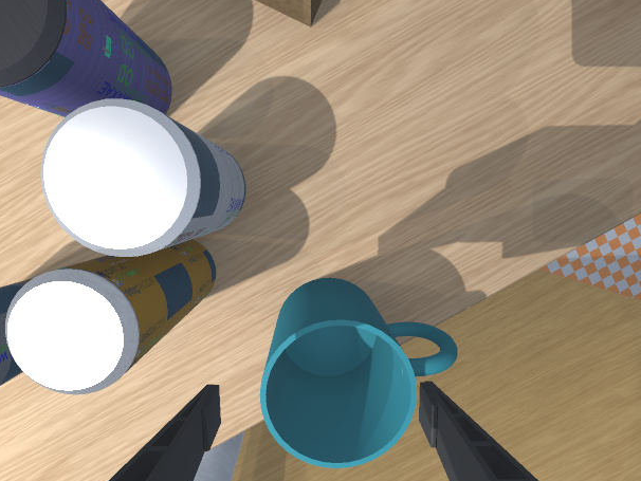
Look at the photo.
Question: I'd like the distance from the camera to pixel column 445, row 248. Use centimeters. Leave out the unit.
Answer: 28.1

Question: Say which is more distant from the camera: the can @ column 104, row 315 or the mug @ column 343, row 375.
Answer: mug

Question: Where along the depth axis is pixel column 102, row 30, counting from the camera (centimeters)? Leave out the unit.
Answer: 17.0

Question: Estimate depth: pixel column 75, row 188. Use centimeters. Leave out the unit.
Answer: 14.9

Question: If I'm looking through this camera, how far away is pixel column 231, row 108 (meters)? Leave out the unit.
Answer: 0.264

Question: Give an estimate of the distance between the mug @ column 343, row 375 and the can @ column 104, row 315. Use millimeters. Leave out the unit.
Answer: 189

